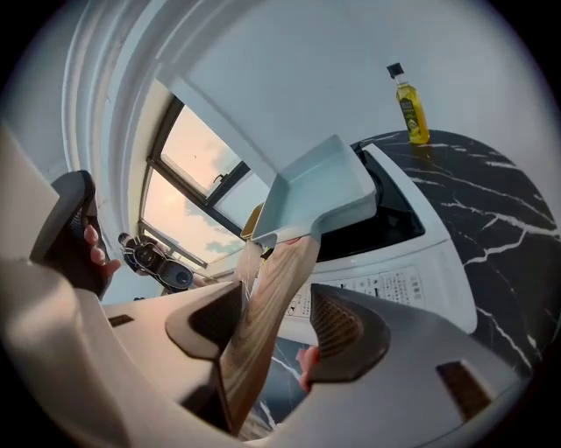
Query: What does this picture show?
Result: A fisheye view from a gripper near a pale tray on a white appliance, with a dark marbled surface and a bottle of yellow liquid beside it.
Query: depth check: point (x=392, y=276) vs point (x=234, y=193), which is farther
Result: point (x=234, y=193)
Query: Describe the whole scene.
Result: A gripper with dark pads is in the foreground of a wide fisheye view, with some fingertips visible near it. Beyond it, a pale rectangular tray rests on a white appliance with a printed label, beside a black surface with white veins and a bottle of yellow liquid. A dark-framed window at the left shows a cloudy sky, and the wall is pale.
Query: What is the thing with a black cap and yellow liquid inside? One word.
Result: Bottle
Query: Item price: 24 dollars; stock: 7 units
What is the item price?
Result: 24 dollars
